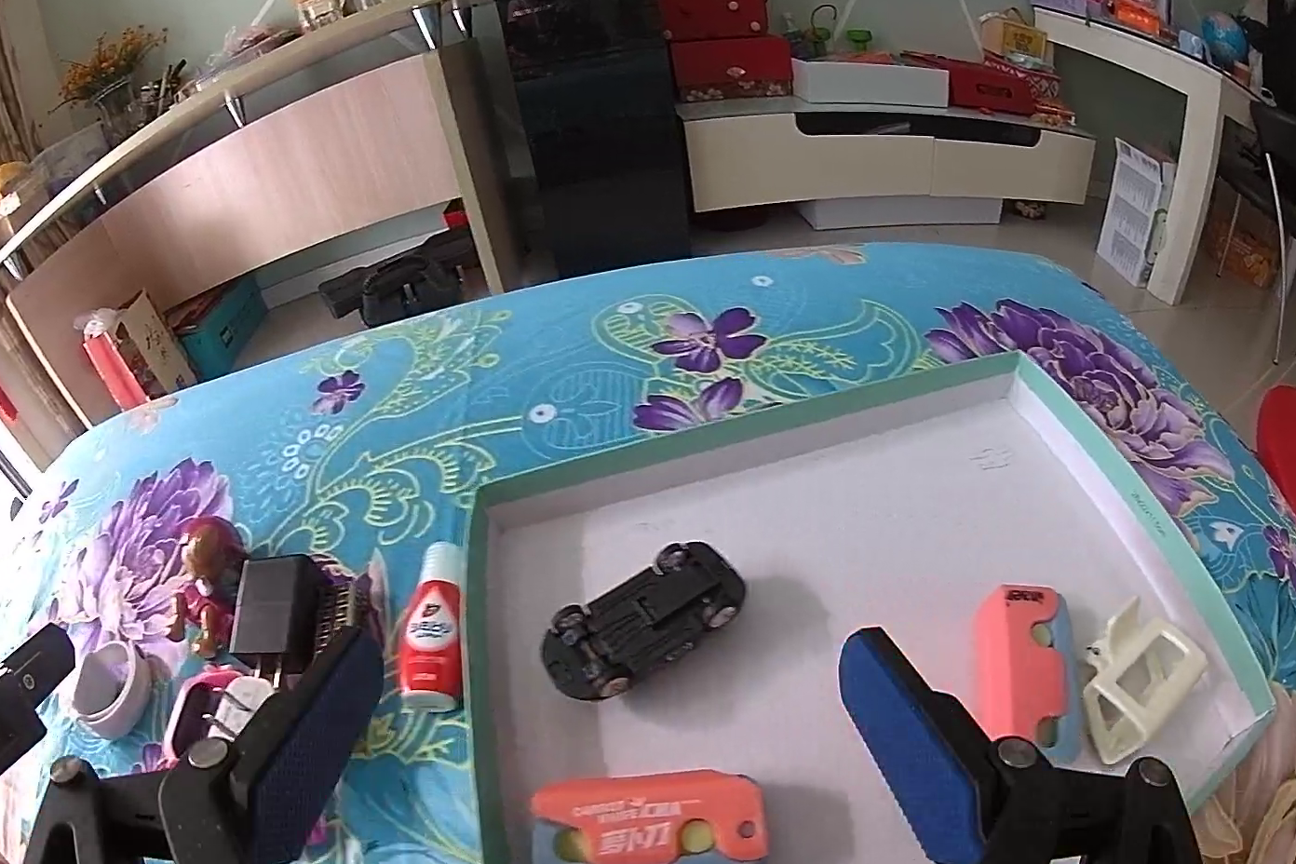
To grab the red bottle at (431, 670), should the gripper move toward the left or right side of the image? left
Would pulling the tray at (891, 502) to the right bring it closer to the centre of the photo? no
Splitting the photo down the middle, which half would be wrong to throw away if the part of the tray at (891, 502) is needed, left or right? right
